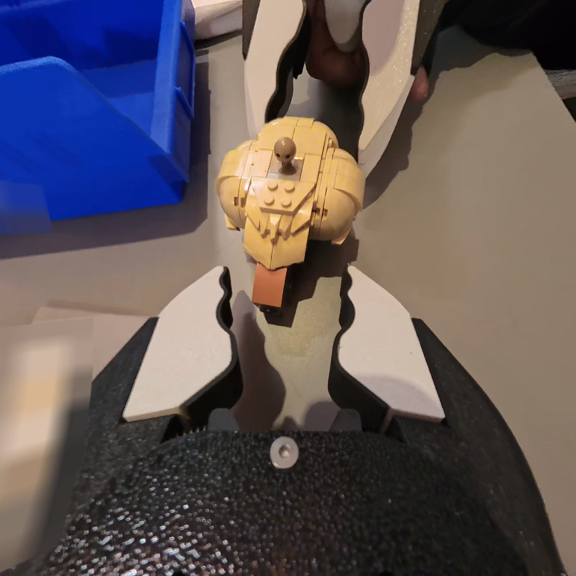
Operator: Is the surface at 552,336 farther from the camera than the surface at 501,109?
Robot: No
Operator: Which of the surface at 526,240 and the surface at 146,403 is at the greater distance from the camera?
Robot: The surface at 526,240
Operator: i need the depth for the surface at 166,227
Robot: 0.190m
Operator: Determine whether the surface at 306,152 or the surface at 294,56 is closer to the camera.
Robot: The surface at 306,152
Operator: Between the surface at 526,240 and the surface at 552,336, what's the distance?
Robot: 0.063m
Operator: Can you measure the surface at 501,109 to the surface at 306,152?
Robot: 0.199m
